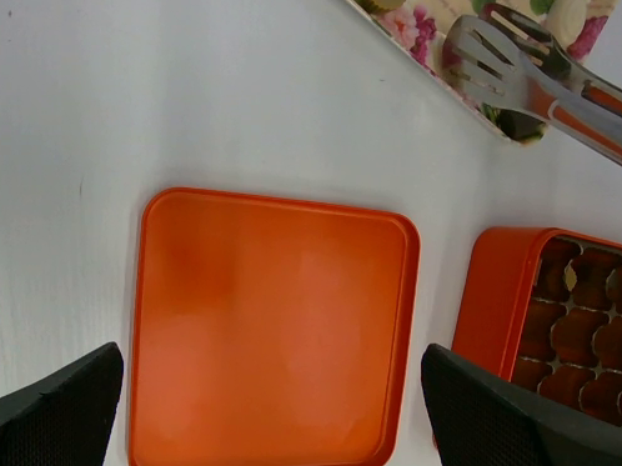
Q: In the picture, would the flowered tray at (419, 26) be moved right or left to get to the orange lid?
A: Left
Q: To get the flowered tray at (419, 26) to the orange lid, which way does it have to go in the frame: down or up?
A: Down
